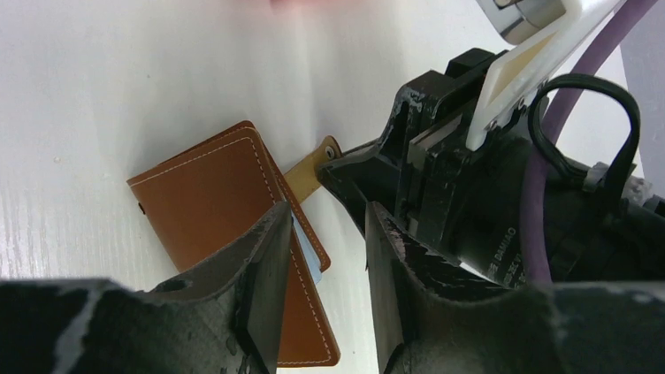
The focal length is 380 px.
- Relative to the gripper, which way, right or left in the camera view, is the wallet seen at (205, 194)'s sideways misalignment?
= left
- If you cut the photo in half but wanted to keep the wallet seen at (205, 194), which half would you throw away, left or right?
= right
